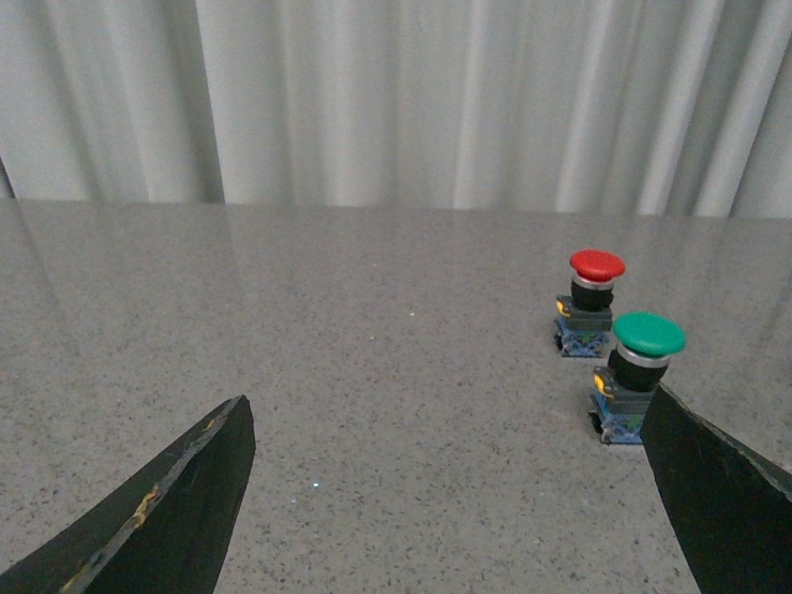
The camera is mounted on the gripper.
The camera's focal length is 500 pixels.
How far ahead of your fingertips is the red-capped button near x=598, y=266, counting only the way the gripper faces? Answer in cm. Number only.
23.7

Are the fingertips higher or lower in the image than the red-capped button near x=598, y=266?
lower

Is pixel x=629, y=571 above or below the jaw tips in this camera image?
below

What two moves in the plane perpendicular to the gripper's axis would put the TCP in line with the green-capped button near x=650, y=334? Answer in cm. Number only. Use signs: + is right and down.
(13.0, 8.3)

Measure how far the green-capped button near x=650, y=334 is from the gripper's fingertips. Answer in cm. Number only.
21.3

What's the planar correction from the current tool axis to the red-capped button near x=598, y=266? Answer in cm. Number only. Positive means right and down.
(13.4, 8.5)

